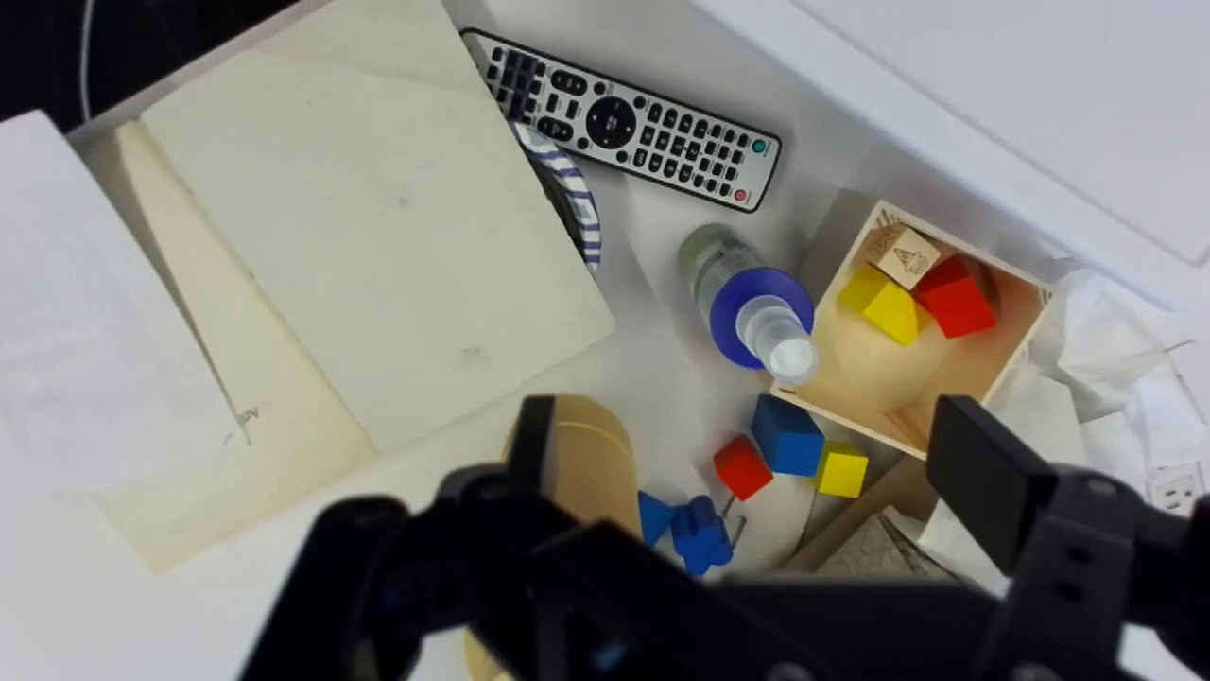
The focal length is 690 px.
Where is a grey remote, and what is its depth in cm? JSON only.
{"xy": [607, 119], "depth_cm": 41.2}
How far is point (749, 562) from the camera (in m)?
0.53
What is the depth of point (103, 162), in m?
0.39
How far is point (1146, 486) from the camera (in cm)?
50.3
